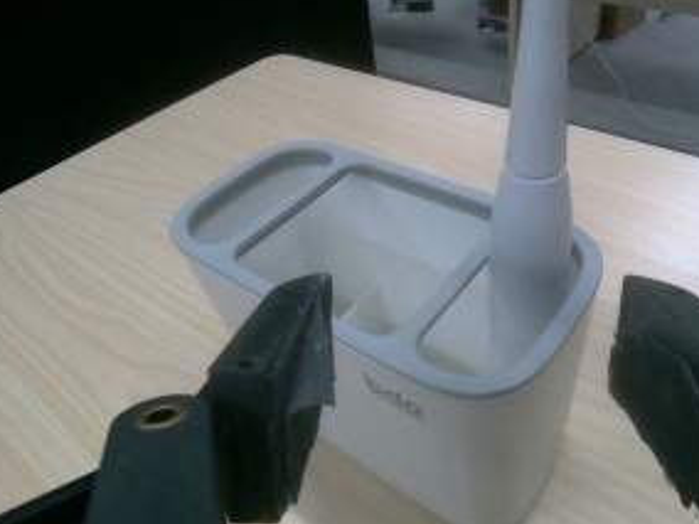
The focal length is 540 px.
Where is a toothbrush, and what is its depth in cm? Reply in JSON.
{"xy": [527, 262], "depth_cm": 15.3}
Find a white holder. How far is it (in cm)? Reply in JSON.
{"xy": [446, 424], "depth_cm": 14.9}
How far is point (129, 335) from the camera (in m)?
0.314
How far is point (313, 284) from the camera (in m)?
0.094
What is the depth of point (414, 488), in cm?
21.3
